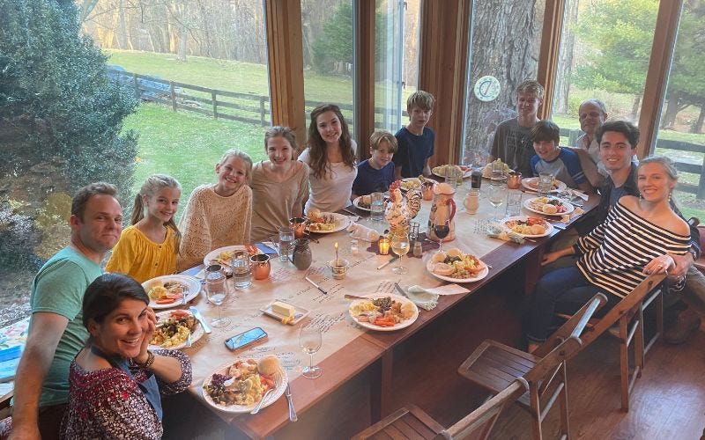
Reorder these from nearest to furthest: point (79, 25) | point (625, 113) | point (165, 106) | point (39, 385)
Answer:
point (39, 385), point (79, 25), point (165, 106), point (625, 113)

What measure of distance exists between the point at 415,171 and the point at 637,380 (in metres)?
2.19

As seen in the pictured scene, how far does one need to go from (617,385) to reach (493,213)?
3.84ft

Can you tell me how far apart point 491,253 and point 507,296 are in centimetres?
106

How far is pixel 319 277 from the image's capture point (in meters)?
2.21

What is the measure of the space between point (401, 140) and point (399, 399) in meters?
2.21

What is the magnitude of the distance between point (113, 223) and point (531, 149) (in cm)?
322

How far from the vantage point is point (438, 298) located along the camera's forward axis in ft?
6.73

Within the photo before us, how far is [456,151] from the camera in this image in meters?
5.05

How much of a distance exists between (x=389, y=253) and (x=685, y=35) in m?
2.95

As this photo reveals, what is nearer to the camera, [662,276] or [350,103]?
[662,276]

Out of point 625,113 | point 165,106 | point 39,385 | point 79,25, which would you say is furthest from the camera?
point 625,113

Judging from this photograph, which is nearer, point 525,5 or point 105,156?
point 105,156

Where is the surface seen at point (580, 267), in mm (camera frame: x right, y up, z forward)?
(1283, -266, 2779)

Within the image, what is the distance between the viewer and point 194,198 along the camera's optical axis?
8.63ft

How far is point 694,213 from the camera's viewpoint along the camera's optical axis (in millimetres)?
3812

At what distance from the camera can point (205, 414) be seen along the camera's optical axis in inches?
74.9

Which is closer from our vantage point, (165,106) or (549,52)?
(165,106)

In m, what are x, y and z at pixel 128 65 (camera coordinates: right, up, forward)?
(-1.28, 0.88, 2.82)

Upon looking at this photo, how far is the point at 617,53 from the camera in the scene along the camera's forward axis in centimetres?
397

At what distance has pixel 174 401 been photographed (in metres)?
1.83

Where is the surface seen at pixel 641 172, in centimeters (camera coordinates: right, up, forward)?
(146, 24, 249)

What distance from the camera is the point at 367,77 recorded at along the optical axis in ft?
14.4
